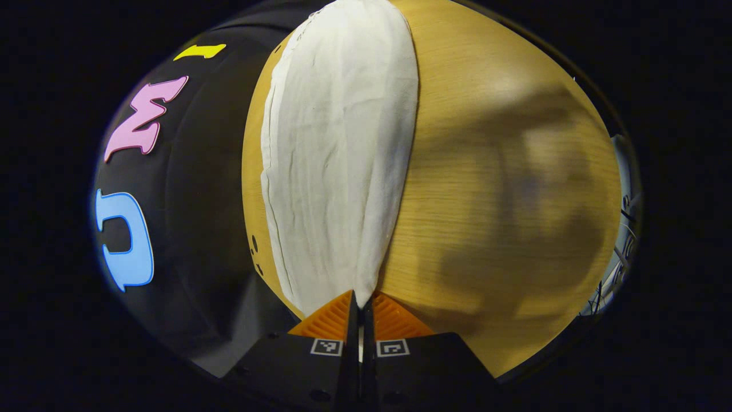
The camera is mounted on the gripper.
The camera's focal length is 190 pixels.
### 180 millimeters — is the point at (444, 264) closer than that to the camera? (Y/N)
Y

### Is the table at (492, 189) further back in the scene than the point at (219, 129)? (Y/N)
N

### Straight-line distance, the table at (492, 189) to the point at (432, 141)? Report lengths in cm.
I'd say 4.3 centimeters.

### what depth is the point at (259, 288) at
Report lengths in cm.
Somewhere near 58.3 centimeters.

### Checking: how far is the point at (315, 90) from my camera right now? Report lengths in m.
0.158 meters or so.

